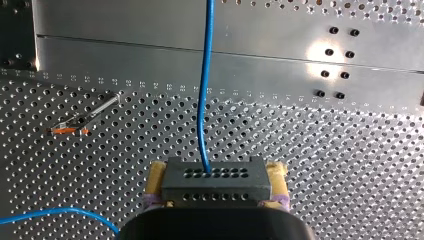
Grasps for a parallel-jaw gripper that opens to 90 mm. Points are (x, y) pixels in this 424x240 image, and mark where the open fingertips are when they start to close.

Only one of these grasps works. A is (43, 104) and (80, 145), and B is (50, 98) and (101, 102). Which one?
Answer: A

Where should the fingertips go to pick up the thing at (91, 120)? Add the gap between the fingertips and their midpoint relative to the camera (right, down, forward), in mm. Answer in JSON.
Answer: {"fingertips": [[39, 128], [116, 117]], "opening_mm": 84, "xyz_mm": [-145, -6, 323]}

